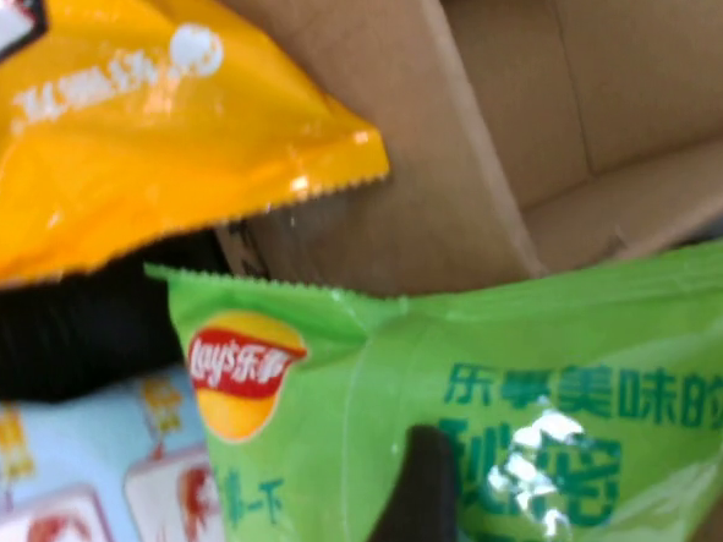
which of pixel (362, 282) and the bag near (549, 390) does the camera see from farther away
Pixel (362, 282).

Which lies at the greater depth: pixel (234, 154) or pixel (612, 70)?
Pixel (612, 70).

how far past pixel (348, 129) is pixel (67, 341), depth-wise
6.0 centimetres.

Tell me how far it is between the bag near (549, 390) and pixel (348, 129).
9.0 centimetres.

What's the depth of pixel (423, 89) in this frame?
15.9 centimetres.

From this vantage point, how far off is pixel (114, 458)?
19.5 centimetres.

